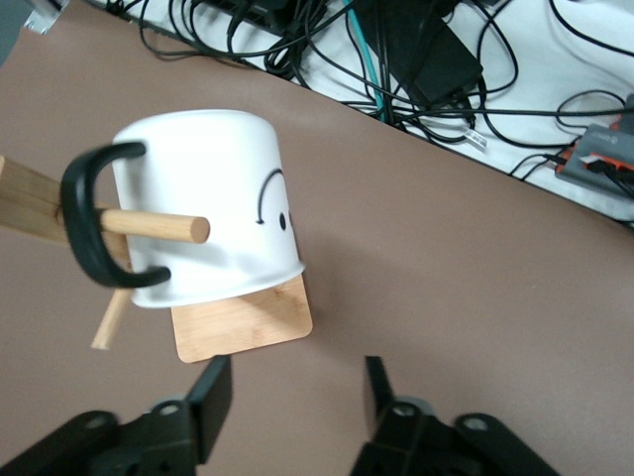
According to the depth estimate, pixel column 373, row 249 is 0.47m from the camera.
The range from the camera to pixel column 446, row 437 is 0.11m.
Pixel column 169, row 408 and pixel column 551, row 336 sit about 0.45m from each other.
